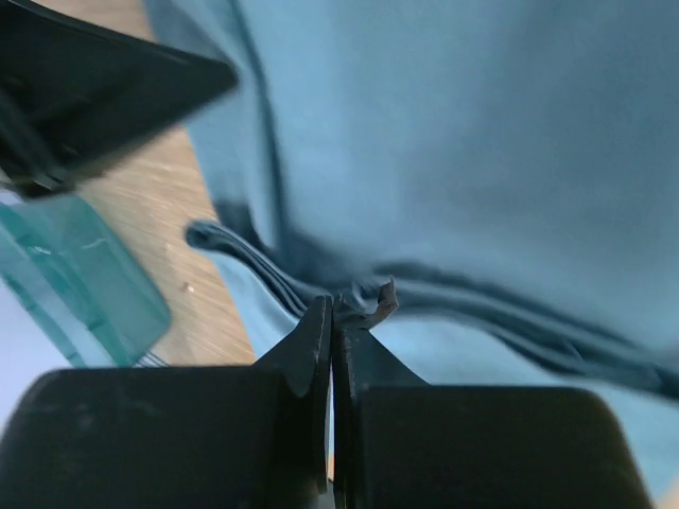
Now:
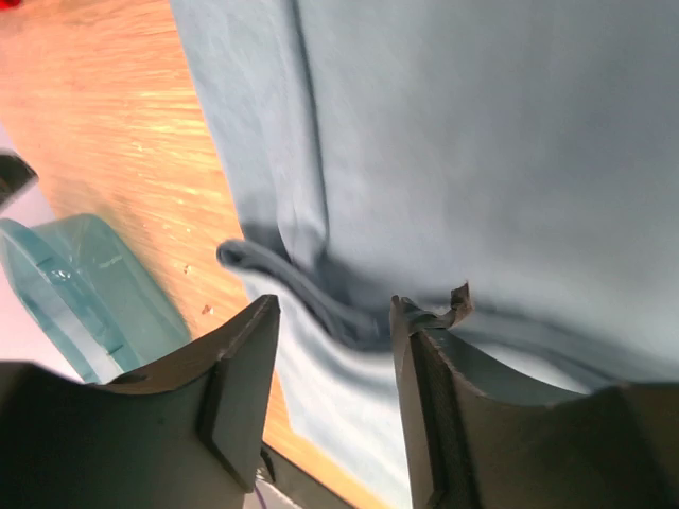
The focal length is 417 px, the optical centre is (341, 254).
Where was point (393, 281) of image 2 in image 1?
[350, 255]
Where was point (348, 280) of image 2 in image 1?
[311, 254]
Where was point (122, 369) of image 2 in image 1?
[103, 345]
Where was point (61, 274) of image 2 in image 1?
[37, 249]
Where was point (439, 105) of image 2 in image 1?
[384, 87]
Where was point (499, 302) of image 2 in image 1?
[444, 272]
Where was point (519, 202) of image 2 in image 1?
[456, 177]
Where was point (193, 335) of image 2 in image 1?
[172, 313]
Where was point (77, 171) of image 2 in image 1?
hidden
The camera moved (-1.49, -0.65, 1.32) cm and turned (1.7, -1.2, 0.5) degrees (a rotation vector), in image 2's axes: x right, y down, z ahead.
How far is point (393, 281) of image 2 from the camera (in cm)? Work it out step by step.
Match in image 1: (350, 255)
Lens distortion: small
Without the rotation = (350, 255) rotated by (-1.7, 1.2, -0.5) degrees = (359, 267)
Shift in x = 359 - 393 = -34 px
Pixels from centre = 359 - 341 = 18 px
Depth = (focal length × move right - pixels from centre × move ahead) / shift = (417 × (-1.49) - 18 × 1.32) / (-34) = (-621.33 - 23.76) / (-34) = -645.09 / (-34) = 19.0 cm
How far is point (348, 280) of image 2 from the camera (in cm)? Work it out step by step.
Match in image 1: (311, 254)
Lens distortion: small
Without the rotation = (311, 254) rotated by (-1.7, 1.2, -0.5) degrees = (320, 267)
Shift in x = 320 - 348 = -28 px
Pixels from centre = 320 - 341 = -21 px
Depth = (focal length × move right - pixels from centre × move ahead) / shift = (417 × (-1.49) - (-21) × 1.32) / (-28) = (-621.33 - (-27.72)) / (-28) = -593.61 / (-28) = 21.2 cm
